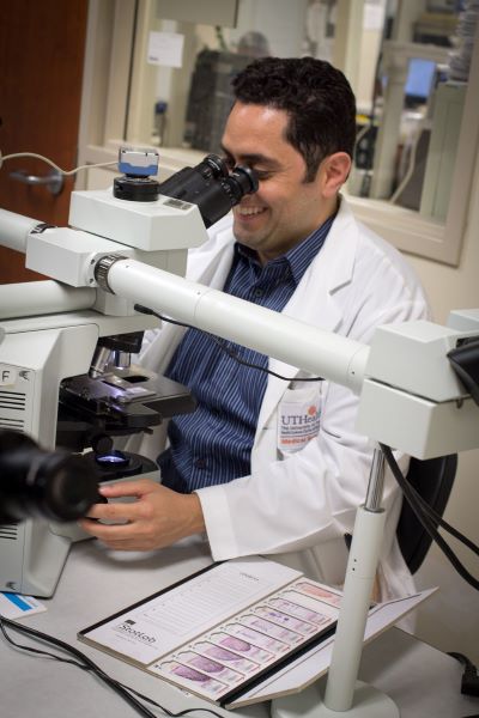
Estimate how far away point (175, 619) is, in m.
1.35
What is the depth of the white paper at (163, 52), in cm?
332.6
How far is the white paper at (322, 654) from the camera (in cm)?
123.8
